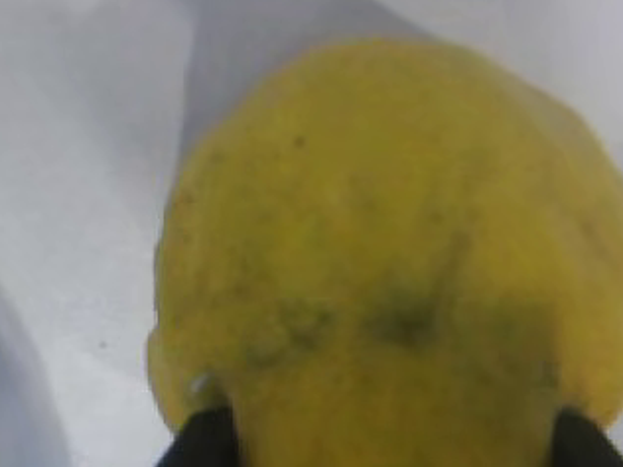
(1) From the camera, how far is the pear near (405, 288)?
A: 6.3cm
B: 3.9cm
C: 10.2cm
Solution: C
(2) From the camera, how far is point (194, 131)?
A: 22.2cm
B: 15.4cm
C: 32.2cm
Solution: B
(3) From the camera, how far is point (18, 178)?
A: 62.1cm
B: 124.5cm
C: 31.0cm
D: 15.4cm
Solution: D
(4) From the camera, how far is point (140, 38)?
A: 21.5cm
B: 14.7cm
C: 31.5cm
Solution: B
